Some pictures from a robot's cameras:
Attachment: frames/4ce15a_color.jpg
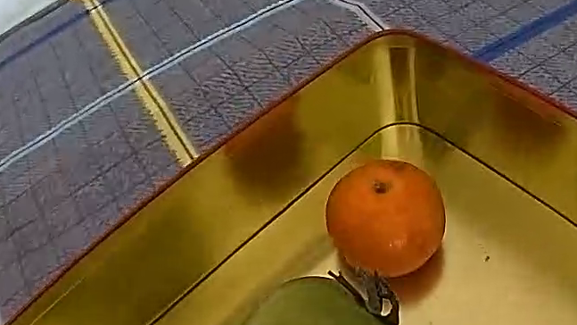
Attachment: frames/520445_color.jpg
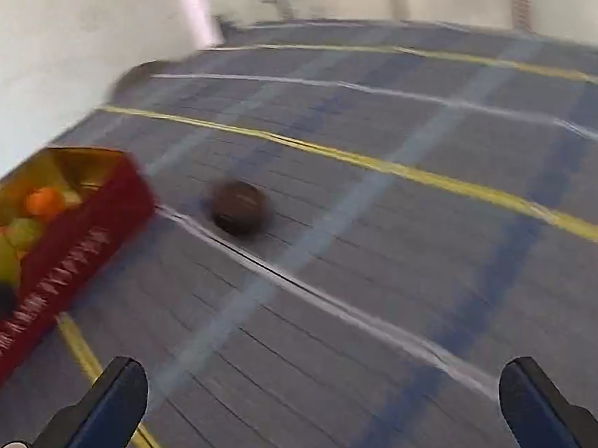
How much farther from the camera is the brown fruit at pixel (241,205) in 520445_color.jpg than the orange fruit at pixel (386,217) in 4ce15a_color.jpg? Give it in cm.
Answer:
9.4
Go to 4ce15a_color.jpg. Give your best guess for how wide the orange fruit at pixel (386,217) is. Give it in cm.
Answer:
3.8
